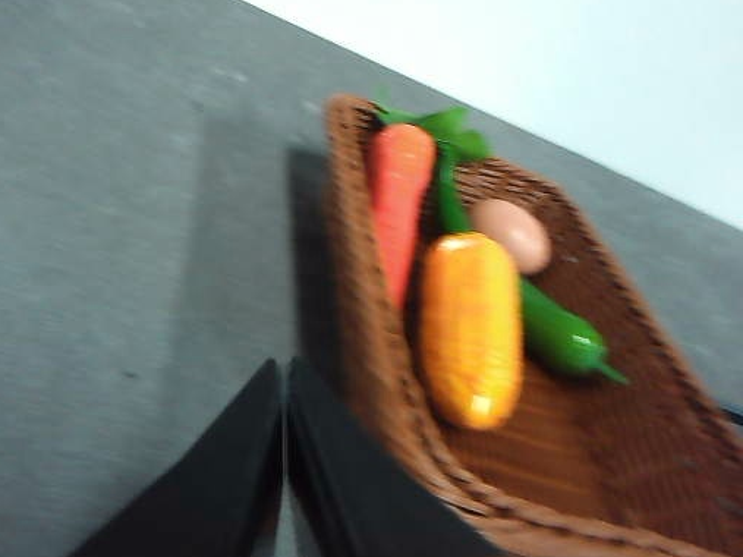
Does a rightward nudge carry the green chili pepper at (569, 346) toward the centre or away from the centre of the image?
Away from the centre
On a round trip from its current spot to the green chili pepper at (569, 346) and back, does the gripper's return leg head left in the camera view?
Yes
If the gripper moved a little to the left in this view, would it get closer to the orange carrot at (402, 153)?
No
